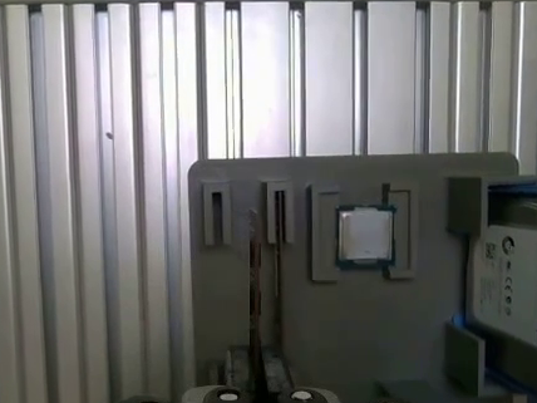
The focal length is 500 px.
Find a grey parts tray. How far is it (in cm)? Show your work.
Position in the image: (363, 327)
Edge pixels: (353, 157), (358, 397)
Size in the image = sqrt((358 - 353)^2 + (397 - 157)^2) = 240 px
True size: about 15.1 cm
Depth = focal length * true size / size in the image = 500 * 15.1 / 240 = 31.5 cm
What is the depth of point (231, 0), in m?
0.299
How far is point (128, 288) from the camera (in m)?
0.311
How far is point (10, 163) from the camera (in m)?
0.302
